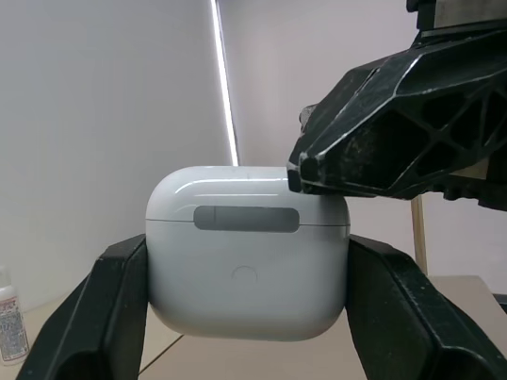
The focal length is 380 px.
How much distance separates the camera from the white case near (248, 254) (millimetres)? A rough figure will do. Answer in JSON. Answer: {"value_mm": 87}
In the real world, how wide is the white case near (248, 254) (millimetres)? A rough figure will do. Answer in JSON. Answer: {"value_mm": 47}
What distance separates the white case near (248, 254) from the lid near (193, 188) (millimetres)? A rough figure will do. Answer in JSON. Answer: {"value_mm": 20}
